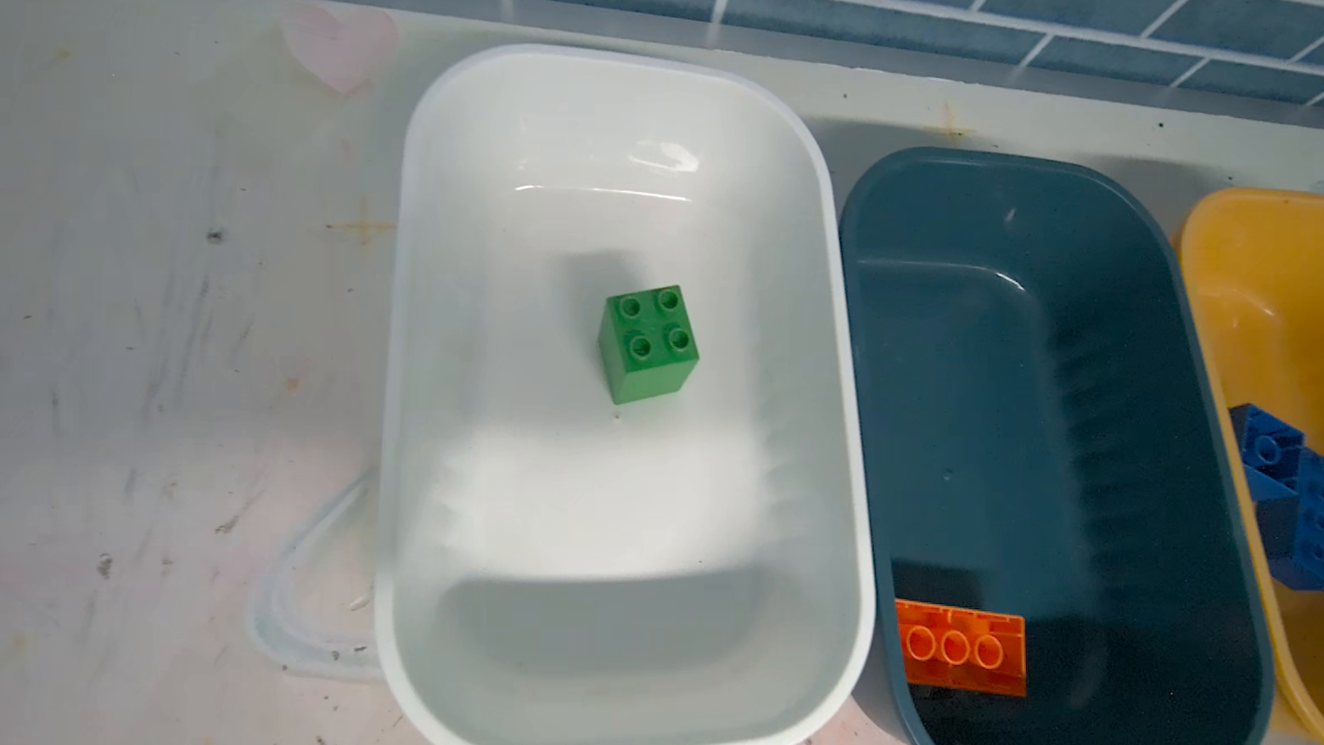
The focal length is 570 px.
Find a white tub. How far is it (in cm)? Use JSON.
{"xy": [628, 578], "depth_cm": 25.0}
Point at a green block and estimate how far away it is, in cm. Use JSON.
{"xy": [645, 334], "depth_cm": 22.8}
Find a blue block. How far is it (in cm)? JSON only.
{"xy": [1301, 490], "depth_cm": 29.3}
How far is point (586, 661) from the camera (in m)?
0.24
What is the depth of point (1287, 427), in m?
0.28
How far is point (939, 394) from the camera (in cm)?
29.3
